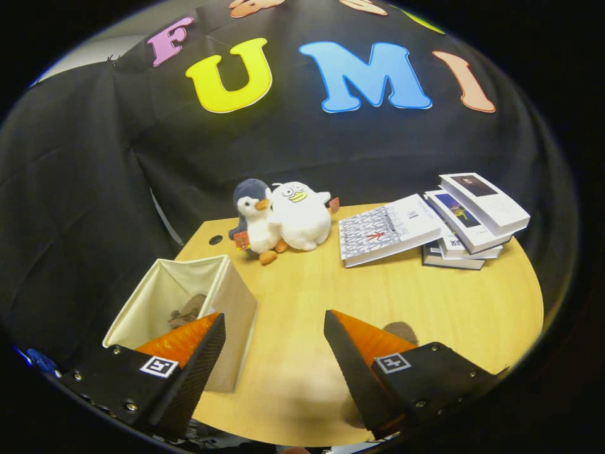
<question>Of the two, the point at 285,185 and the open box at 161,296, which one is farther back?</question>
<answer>The point at 285,185.</answer>
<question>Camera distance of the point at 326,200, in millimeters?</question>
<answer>584 millimeters.</answer>
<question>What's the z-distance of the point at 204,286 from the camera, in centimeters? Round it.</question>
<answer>38 centimeters.</answer>
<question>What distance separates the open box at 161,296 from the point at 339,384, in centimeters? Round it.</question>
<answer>41 centimeters.</answer>
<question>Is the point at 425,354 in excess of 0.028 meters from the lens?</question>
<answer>Yes.</answer>
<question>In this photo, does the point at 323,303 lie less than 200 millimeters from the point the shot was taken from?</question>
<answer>No.</answer>
